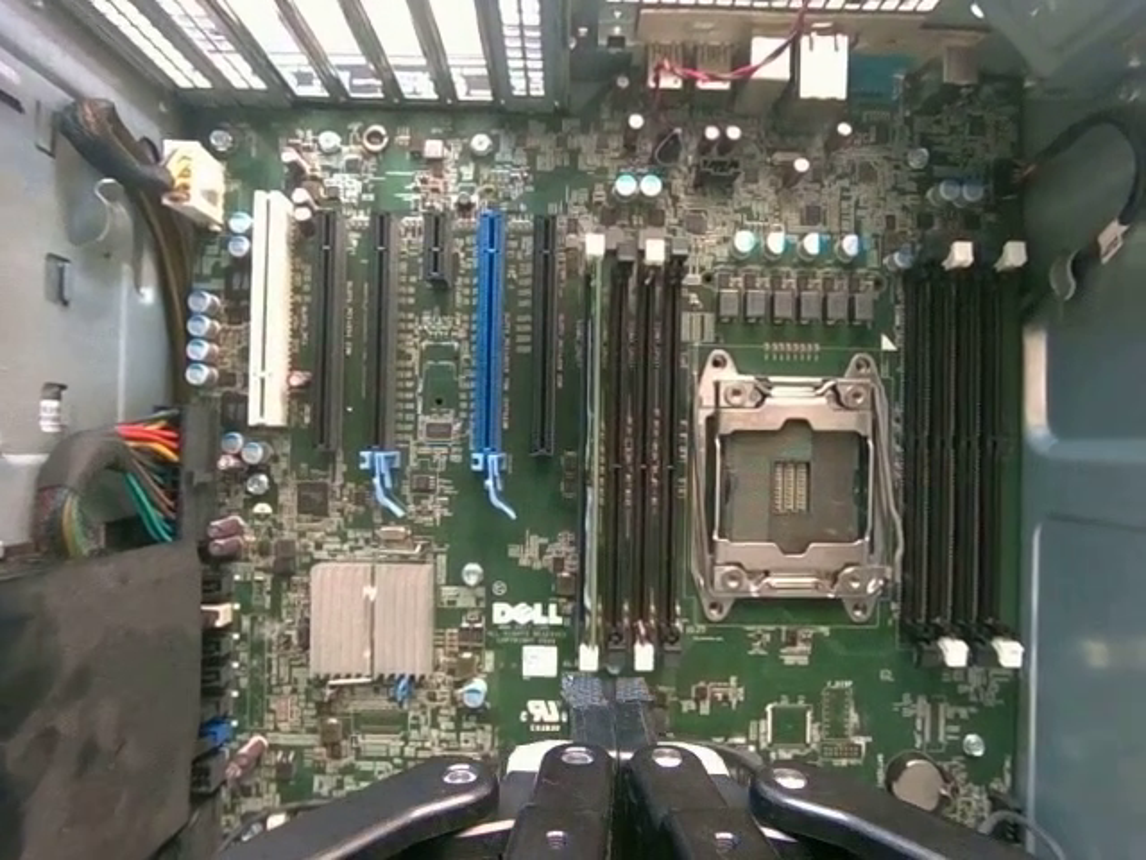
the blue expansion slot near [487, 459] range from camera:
10 inches
